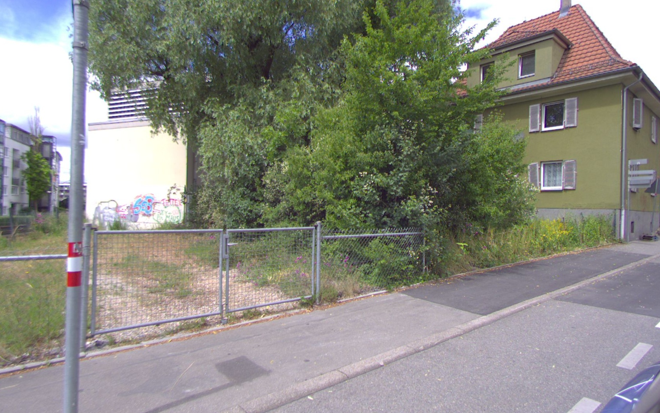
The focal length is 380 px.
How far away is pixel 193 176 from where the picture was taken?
77.2 ft

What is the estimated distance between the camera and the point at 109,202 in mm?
25308

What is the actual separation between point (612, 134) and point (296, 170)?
14.8 meters

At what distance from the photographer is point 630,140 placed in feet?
55.6

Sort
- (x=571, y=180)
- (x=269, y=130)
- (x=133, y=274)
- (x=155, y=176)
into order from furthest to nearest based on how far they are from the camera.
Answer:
(x=155, y=176)
(x=571, y=180)
(x=269, y=130)
(x=133, y=274)

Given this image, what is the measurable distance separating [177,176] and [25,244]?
1067 cm

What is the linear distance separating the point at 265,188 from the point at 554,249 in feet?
30.1

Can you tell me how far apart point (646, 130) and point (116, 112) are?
35.2m

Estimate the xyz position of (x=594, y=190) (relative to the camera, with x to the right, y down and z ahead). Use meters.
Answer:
(11.55, -0.70, 17.15)

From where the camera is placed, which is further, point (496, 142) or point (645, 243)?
point (645, 243)

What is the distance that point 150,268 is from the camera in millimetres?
7961

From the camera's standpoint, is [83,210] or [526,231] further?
[83,210]

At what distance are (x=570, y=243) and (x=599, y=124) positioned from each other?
283 inches

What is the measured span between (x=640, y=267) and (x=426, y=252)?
6.55m

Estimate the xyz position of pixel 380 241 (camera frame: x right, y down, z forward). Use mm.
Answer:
(994, 660, 7674)

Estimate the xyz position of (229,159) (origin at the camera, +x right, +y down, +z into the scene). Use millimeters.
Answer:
(-3485, -1576, 13189)

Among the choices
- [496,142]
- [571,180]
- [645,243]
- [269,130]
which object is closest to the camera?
[496,142]

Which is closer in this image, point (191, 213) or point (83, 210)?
point (191, 213)

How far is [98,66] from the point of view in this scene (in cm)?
242

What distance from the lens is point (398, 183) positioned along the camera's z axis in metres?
7.28

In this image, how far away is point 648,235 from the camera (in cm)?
1878

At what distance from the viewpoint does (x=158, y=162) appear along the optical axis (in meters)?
23.8

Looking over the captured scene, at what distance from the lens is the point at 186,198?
2290 centimetres
